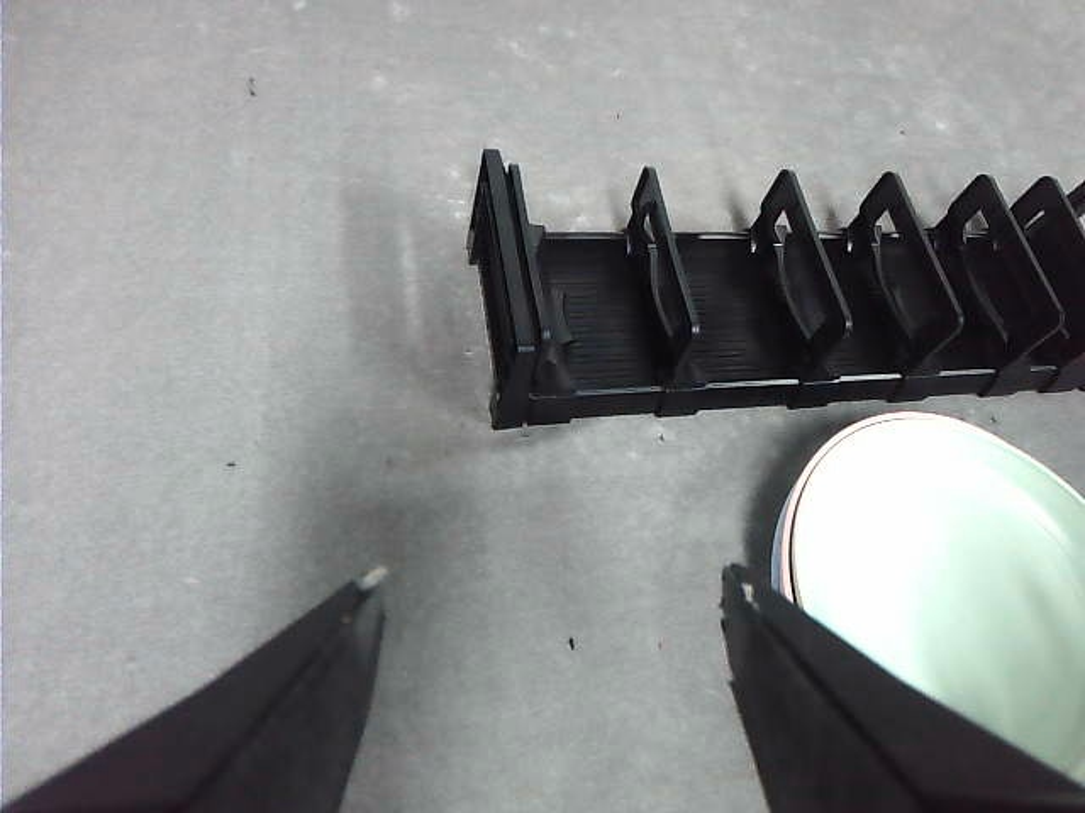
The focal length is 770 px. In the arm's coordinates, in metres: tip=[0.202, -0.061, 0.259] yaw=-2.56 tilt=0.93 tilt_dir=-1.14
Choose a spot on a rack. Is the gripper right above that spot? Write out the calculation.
Rack: pixel (650, 317)
Spot straight below the gripper: (452, 775)
Gap right in the image ≈ 0.095 m
Gap up in the image ≈ 0.233 m
Image right, in the arm's axes = (cos(yaw), sin(yaw)) = (cos(-2.56), sin(-2.56)) = (-0.836, -0.549)
Image up, in the arm's axes = (-sin(yaw), cos(yaw)) = (0.549, -0.836)
Move = gap right × image right + gap up × image up = 0.095 × (-0.836, -0.549) + 0.233 × (0.549, -0.836) = (0.048, -0.247) m
New position = tip + move = (0.202, -0.061) + (0.048, -0.247) = (0.250, -0.308) m
Length of the move = √(0.048² + (-0.247)²) = 0.252 m
Lined up (within 0.02 m)? 0.252 ≥ 0.02, so no
